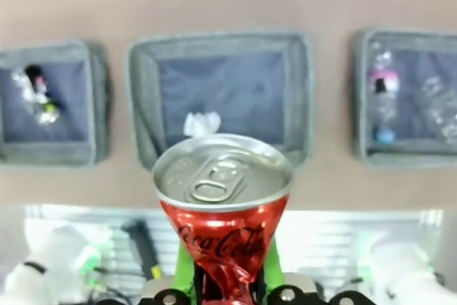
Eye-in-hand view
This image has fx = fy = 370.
Seen from the camera, the dented red drink can lies at a depth of 4.7 inches.
The dented red drink can is approximately 1.6 inches in width.
